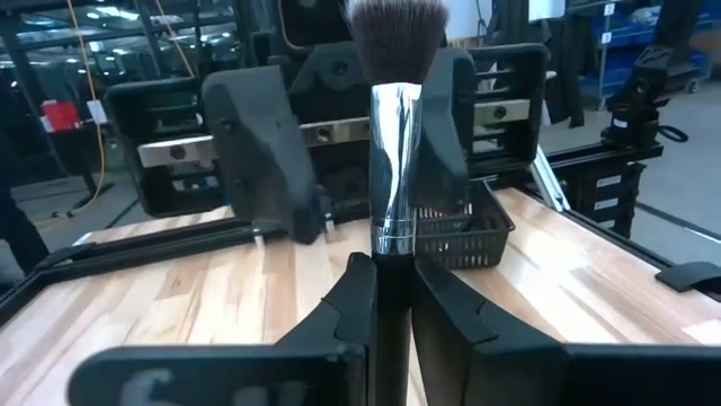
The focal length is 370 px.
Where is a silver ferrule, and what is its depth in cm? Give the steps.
Position in the image: (397, 96)
Endpoints: (392, 254), (396, 84)
Size in pixels = √((396 - 392)² + (254 - 84)²) = 170 px
True size ≈ 4.3 cm
Depth = focal length × true size / size in pixels = 370 × 4.3 / 170 = 9.4 cm
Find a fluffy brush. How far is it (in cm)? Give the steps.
Position in the image: (397, 26)
Endpoints: (356, 42), (439, 42)
Size in pixels = 439 - 356 = 83 px
True size ≈ 2.1 cm
Depth = focal length × true size / size in pixels = 370 × 2.1 / 83 = 9.4 cm
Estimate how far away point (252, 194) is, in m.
0.14
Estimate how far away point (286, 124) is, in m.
0.12
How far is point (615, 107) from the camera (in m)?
0.63
